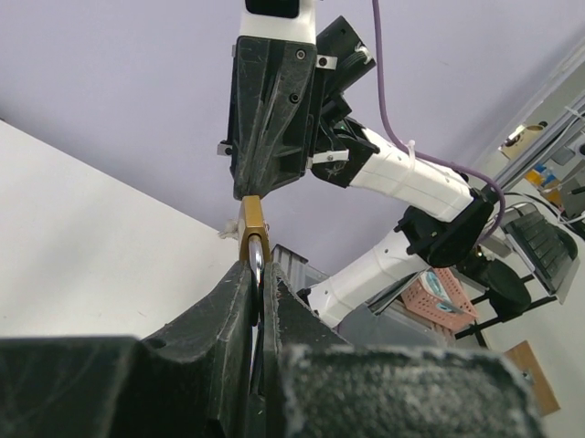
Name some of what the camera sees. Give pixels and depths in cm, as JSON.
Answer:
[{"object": "padlock", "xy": [251, 239], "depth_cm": 15.1}]

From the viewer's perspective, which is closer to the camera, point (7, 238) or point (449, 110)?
point (7, 238)

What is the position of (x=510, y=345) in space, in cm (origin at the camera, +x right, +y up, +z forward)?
(145.4, -84.9, 269.3)

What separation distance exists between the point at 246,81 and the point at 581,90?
718mm

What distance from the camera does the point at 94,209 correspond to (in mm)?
758

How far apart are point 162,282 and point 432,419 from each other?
2.442 ft

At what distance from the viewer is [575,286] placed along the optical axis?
251.8 cm

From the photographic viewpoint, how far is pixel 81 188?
779 millimetres

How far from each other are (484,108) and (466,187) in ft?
1.309

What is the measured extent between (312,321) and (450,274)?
1.345m

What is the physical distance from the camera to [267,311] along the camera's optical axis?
0.094 metres

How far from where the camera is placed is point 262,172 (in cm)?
25.7

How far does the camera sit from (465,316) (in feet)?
3.753

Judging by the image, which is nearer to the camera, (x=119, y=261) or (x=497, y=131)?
(x=119, y=261)

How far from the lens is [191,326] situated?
84mm

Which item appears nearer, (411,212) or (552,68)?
(411,212)

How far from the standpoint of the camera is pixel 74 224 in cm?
70.8

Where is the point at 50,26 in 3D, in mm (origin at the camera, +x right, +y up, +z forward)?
(-460, 367, 729)
